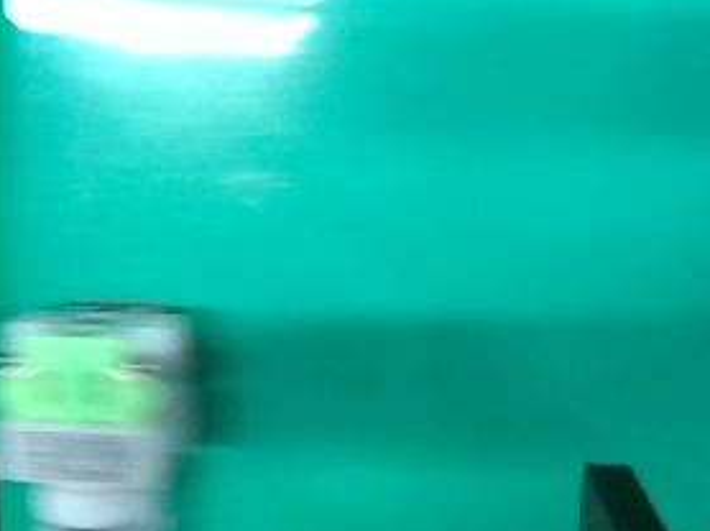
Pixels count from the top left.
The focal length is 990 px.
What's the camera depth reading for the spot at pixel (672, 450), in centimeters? 25.0
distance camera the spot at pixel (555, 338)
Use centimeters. 24.5
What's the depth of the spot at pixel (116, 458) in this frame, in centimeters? 22.9
